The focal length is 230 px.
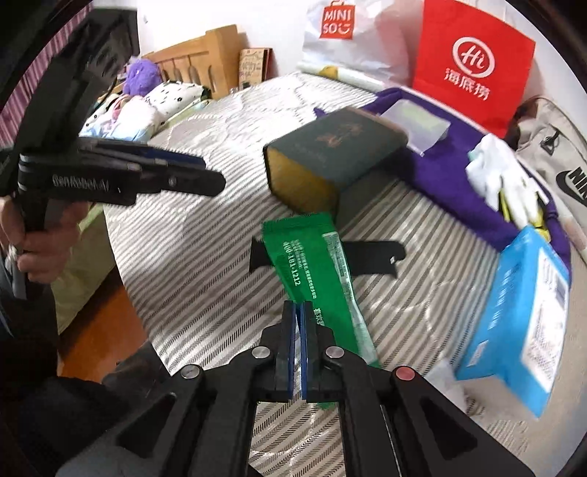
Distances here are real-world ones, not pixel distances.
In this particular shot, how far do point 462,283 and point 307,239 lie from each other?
0.496 ft

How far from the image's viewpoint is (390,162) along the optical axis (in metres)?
0.181

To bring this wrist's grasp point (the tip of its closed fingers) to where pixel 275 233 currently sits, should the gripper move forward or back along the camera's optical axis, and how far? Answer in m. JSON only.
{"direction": "forward", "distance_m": 0.020}

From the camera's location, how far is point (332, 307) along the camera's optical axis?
13.5 cm

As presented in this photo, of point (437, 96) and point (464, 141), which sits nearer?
point (464, 141)

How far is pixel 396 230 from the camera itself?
0.197 metres

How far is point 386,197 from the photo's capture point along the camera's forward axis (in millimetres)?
217

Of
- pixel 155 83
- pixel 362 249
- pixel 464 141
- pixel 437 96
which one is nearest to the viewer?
pixel 362 249

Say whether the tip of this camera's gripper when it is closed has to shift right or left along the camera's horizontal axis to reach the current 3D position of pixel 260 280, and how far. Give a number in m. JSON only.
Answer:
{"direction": "left", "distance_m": 0.031}

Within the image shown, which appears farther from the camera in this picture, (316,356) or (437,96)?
(437,96)

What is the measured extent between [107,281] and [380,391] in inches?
48.53

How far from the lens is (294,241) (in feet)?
0.484

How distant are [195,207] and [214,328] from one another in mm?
130

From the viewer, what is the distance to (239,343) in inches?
6.06

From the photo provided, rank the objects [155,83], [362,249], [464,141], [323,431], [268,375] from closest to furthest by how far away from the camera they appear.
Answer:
[268,375], [323,431], [362,249], [464,141], [155,83]

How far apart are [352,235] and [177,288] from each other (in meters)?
0.162

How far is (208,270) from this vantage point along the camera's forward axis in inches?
7.23

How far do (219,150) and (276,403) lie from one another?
0.291 m

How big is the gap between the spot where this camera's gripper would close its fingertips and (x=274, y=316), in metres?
0.042

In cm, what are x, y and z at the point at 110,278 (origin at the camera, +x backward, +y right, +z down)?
(-82.0, -92.2, 14.1)

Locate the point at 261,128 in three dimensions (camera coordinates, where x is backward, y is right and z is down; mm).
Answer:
(-292, -54, -176)

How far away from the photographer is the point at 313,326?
0.097 metres

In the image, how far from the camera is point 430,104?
279mm

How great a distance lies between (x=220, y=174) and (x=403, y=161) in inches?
7.09

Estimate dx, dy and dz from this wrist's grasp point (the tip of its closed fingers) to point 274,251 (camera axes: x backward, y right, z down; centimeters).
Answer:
(-1.4, -1.6, -3.5)

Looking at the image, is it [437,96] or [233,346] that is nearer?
[233,346]

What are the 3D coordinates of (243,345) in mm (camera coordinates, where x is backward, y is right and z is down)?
(-153, -40, 71)
